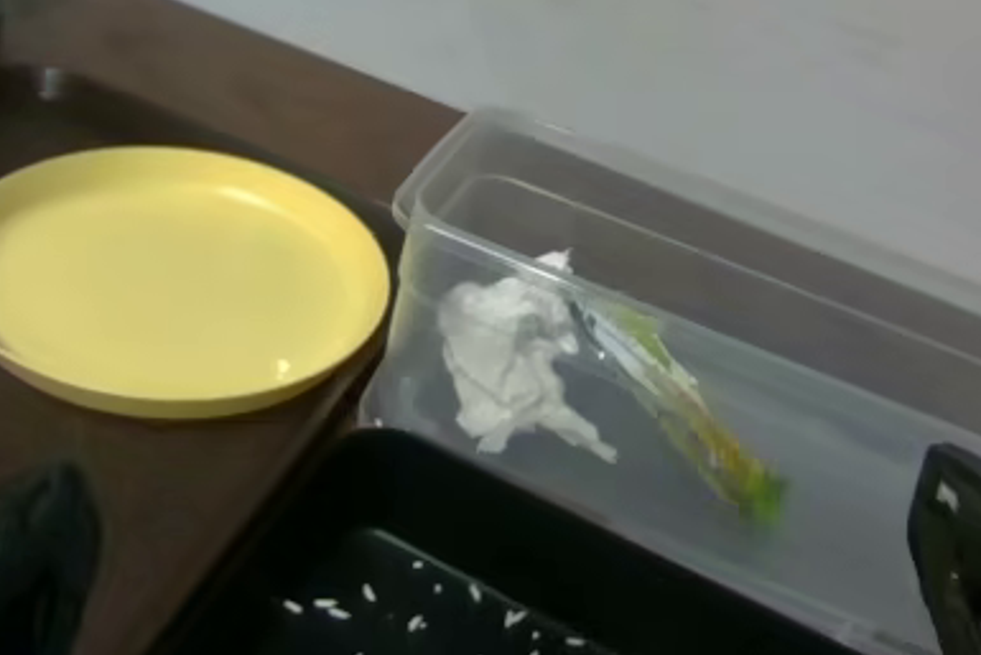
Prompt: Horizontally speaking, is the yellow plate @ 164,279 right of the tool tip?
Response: No.

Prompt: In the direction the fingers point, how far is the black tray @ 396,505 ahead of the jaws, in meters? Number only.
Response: 0.149

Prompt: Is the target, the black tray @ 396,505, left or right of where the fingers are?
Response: left

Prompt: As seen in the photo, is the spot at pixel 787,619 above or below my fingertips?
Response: Below.

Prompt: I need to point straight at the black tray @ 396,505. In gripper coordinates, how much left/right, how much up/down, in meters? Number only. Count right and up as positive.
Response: (-0.033, -0.139)

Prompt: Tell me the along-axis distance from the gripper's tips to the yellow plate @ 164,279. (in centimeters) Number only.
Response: 25.5

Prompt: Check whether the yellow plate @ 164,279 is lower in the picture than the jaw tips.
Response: No.

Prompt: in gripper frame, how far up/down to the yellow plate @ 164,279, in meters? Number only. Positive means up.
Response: -0.107

